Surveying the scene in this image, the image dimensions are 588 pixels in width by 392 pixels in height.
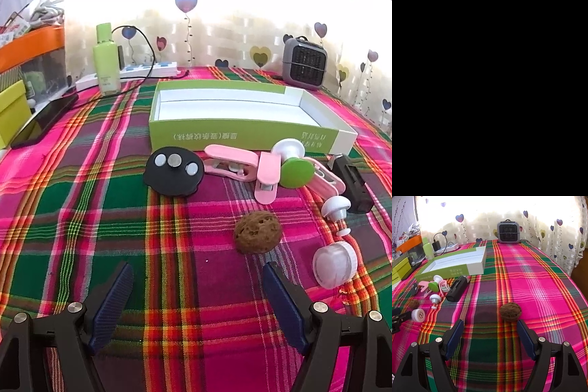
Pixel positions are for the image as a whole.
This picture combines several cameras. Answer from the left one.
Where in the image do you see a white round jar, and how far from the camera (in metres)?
(334, 264), 0.094 metres

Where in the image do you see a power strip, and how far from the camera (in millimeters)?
(146, 71), 410 millimeters

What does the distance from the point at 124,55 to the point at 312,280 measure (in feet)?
2.24

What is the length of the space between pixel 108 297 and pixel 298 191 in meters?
0.16

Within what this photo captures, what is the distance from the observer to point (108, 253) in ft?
0.41

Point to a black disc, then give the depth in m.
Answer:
(173, 171), 0.157 m

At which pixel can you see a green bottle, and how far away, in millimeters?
[106,61], 305 millimeters

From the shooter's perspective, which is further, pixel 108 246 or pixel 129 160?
pixel 129 160

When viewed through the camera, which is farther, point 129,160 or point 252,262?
point 129,160

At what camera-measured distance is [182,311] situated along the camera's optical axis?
101 mm

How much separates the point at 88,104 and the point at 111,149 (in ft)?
0.64

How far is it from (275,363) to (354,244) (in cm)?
11.0

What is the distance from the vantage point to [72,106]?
12.53 inches

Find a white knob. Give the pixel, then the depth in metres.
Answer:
(336, 210), 0.129 metres

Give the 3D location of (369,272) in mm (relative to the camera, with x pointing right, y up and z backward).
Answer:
(132, -55, -109)

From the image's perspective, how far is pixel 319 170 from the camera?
0.17 metres

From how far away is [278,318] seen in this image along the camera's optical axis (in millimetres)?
82

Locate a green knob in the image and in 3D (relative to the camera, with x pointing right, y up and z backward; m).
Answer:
[297,173], at (0.082, 0.020, -0.156)

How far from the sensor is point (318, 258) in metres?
0.11

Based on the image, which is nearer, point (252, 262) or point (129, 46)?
point (252, 262)

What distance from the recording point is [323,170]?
0.537ft

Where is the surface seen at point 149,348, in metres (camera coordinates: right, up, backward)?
(-0.025, -0.078, -0.085)

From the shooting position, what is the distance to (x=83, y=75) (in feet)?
1.61
